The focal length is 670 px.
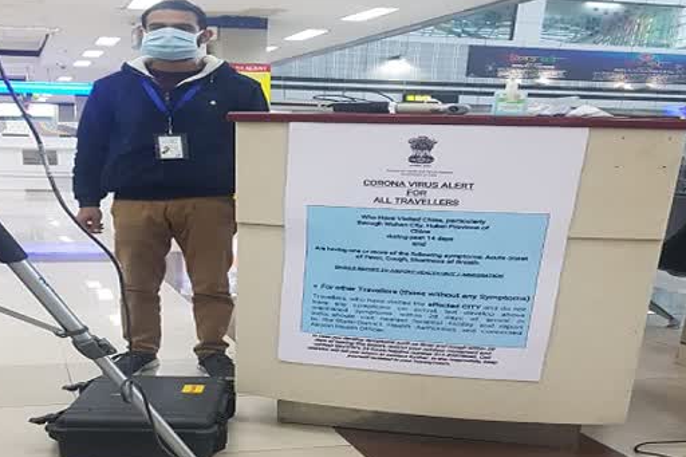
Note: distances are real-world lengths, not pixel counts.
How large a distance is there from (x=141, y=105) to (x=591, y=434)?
6.30 ft

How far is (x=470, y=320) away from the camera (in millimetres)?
2015

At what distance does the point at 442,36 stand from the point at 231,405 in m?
14.5

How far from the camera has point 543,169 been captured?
193 cm

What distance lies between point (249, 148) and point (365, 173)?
358 mm

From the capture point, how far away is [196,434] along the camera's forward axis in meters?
1.81

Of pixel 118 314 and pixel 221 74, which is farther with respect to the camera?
pixel 118 314

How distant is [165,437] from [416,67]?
53.4 ft

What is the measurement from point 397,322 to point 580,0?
13811mm

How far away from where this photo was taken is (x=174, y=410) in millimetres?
1867

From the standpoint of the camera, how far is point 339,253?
2032mm

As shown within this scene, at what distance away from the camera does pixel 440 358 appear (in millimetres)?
2037

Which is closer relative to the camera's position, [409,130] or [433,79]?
[409,130]

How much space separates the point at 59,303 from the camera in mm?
1189

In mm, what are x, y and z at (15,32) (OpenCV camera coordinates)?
(-6129, -3653, 12371)

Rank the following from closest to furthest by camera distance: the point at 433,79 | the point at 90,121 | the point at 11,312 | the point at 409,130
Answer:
the point at 11,312, the point at 409,130, the point at 90,121, the point at 433,79

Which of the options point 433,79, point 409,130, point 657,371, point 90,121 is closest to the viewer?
point 409,130

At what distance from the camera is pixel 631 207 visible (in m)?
1.93

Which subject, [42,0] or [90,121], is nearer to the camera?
[90,121]

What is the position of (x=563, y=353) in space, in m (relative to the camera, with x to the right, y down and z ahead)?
(0.66, 0.37, 2.02)

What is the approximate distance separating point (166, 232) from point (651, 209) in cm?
161

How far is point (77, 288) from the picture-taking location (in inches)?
154

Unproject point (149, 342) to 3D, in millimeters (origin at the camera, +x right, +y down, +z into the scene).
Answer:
(-753, 443, 2529)
